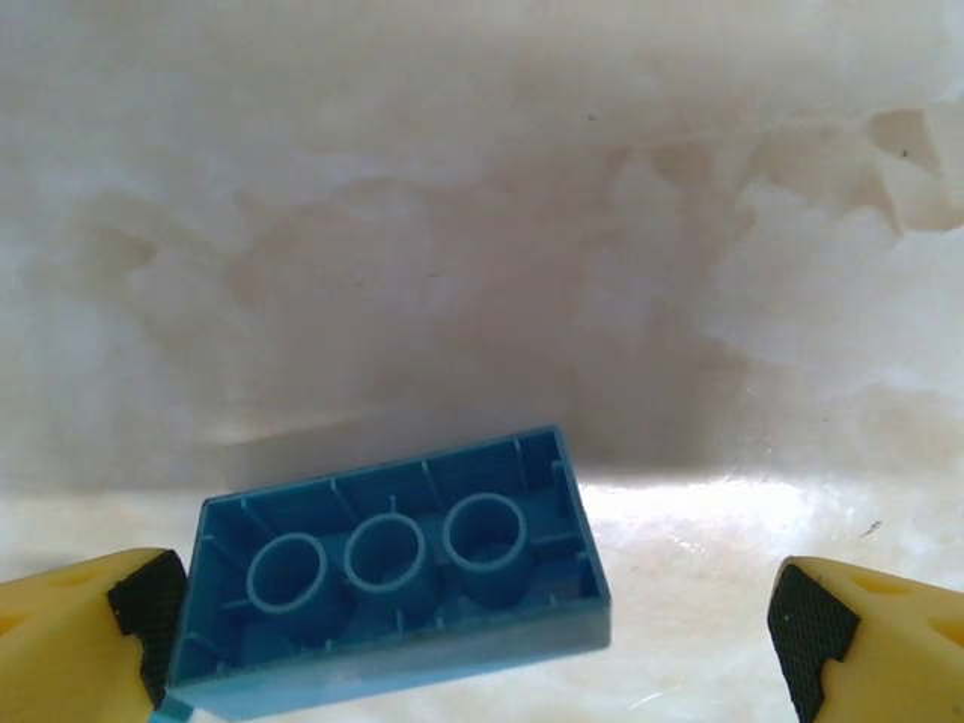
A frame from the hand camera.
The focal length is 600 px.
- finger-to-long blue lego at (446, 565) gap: 0.6 centimetres
